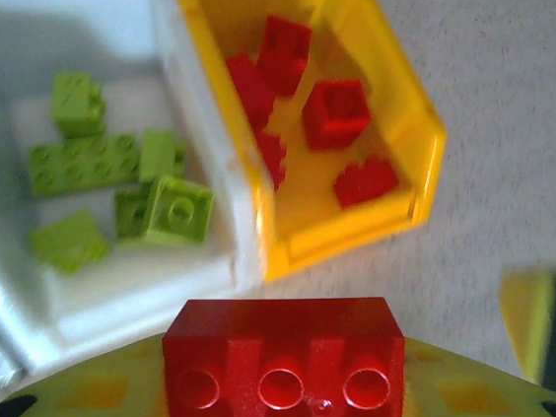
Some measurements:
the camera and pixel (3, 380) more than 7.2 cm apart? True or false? true
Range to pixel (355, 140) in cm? 28.9
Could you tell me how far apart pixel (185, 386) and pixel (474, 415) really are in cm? 5.4
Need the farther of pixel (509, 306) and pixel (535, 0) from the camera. pixel (535, 0)
